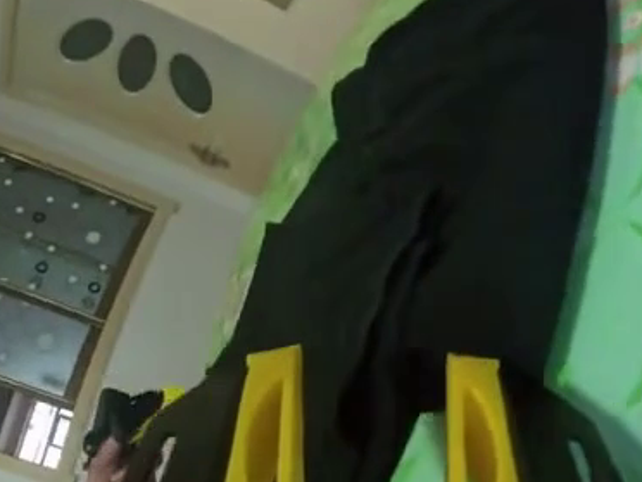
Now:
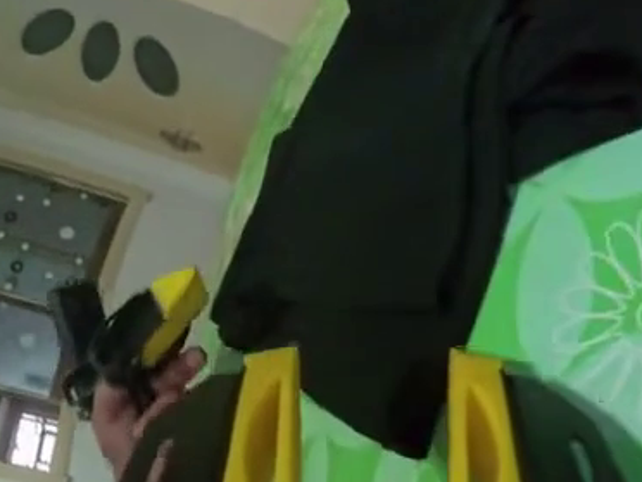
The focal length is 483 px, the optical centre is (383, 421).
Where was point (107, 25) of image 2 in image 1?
[145, 38]
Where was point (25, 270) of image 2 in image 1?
[49, 271]
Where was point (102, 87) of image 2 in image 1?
[137, 98]
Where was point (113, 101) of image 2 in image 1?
[147, 112]
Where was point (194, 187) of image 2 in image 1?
[219, 202]
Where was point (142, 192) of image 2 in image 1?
[169, 203]
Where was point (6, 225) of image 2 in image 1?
[34, 225]
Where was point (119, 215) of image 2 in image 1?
[146, 224]
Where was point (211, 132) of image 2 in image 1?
[239, 151]
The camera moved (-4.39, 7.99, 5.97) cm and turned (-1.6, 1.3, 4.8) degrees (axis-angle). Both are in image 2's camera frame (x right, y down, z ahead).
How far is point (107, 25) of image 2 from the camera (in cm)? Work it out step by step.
Same point in image 1: (145, 38)
Lens distortion: too large to triangulate
Estimated depth ~ 161.5 cm
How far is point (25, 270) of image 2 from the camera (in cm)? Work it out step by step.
Same point in image 1: (49, 271)
Lens distortion: too large to triangulate
Estimated depth ~ 209.5 cm
